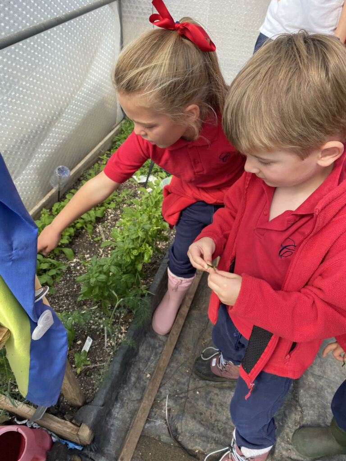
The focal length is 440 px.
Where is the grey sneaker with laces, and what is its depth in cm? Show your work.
Location: (215, 366)
Opposite edges: (195, 359), (238, 375)
Span in pixels = sqrt((238 - 195)**2 + (375 - 359)**2) = 46 px
True span ~ 14.1 cm
Depth = focal length * true span / span in pixels = 440 * 14.1 / 46 = 134.9 cm
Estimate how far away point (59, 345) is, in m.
0.896
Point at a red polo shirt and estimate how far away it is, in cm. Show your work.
Location: (183, 158)
Opposite edges: (108, 161), (242, 158)
Span in pixels = sqrt((242 - 108)**2 + (161 - 158)**2) = 134 px
True span ~ 34.7 cm
Depth = focal length * true span / span in pixels = 440 * 34.7 / 134 = 113.9 cm
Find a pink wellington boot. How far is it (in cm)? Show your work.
Location: (170, 303)
Opposite edges: (157, 333), (181, 277)
Span in pixels = sqrt((181 - 157)**2 + (333 - 277)**2) = 61 px
True span ~ 20.1 cm
Depth = focal length * true span / span in pixels = 440 * 20.1 / 61 = 145.0 cm
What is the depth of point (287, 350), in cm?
93.3
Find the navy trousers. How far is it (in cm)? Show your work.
Location: (261, 395)
Opposite edges: (222, 304), (267, 445)
Span in pixels = sqrt((267 - 222)**2 + (445 - 304)**2) = 148 px
True span ~ 35.2 cm
Depth = focal length * true span / span in pixels = 440 * 35.2 / 148 = 104.6 cm
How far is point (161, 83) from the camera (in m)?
0.944
